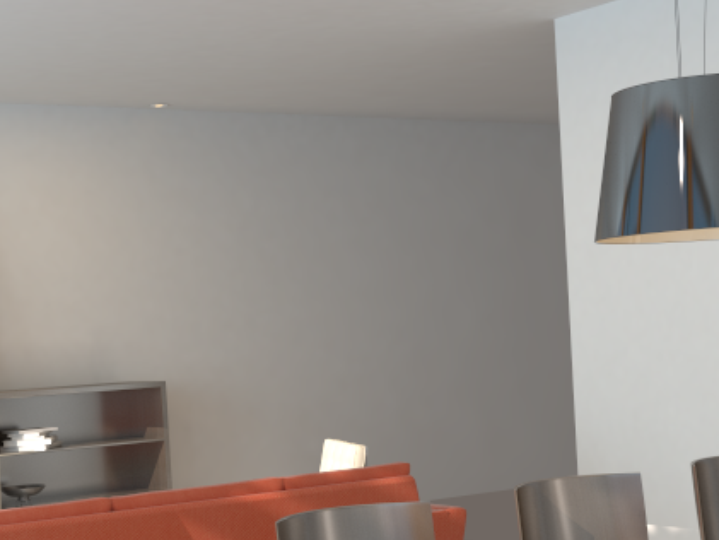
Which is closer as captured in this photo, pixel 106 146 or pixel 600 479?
pixel 600 479

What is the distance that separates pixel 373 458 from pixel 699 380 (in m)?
4.60

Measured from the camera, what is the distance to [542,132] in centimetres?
1342

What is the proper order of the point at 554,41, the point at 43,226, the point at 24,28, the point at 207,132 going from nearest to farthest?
the point at 24,28 → the point at 554,41 → the point at 43,226 → the point at 207,132

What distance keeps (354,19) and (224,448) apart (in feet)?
13.4

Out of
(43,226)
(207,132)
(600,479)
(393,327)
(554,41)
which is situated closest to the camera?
(600,479)

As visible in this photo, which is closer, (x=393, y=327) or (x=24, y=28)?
(x=24, y=28)

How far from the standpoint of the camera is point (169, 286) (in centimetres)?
1121

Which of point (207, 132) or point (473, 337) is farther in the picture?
point (473, 337)

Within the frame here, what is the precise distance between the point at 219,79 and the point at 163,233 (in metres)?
1.54

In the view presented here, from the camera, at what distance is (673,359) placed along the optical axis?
26.6ft

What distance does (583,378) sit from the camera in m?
8.68

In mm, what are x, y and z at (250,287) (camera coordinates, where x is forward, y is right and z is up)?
(11610, -838, -140)

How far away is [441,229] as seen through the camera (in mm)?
12711

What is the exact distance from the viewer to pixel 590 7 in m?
8.58

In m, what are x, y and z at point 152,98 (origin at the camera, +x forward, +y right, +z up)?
(10.75, -1.46, 1.20)

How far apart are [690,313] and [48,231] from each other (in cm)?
478

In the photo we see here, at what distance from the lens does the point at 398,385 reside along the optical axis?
12.4 m

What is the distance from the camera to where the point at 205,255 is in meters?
11.4

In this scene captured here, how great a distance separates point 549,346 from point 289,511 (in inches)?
298

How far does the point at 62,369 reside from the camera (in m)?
10.7

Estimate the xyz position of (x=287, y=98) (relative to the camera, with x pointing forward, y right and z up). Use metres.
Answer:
(11.11, -0.52, 1.24)

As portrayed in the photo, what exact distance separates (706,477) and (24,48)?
5.40 metres
